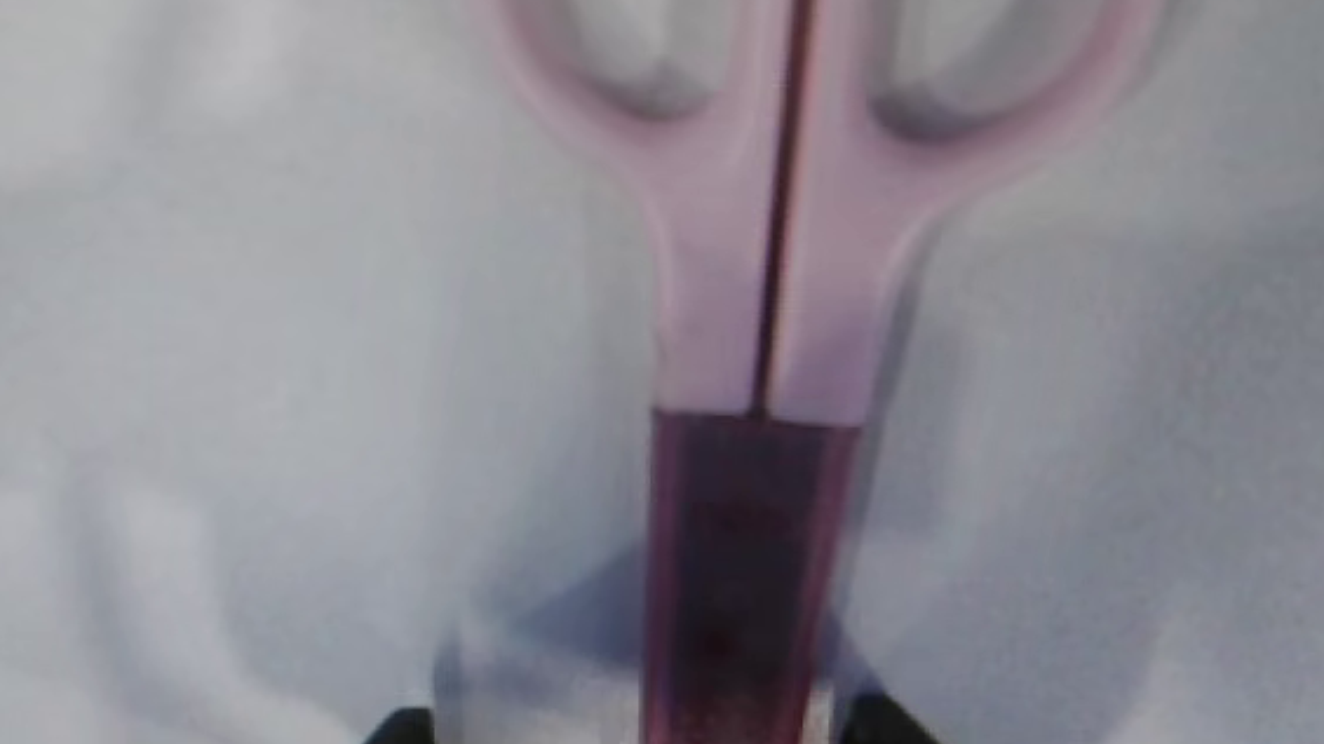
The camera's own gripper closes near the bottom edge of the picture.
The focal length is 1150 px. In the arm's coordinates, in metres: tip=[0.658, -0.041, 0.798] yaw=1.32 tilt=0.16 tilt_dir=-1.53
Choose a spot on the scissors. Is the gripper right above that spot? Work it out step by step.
Scissors: at (752, 564)
Where the gripper would land: (631, 737)
Error right in the image ≈ 0.012 m
Error up in the image ≈ 0.024 m
Image right, in the arm's axes = (cos(yaw), sin(yaw)) = (cos(1.32), sin(1.32)) = (0.248, 0.969)
Image up, in the arm's axes = (-sin(yaw), cos(yaw)) = (-0.969, 0.248)
Move = error right · image right + error up · image up = 0.012 · (0.248, 0.969) + 0.024 · (-0.969, 0.248) = (-0.020, 0.018) m
Goal = tip + move = (0.658, -0.041) + (-0.020, 0.018) = (0.638, -0.023) m
Length of the move = √((-0.020)² + 0.018²) = 0.027 m
Lined up (within 0.02 m)? 0.027 ≥ 0.02, so no
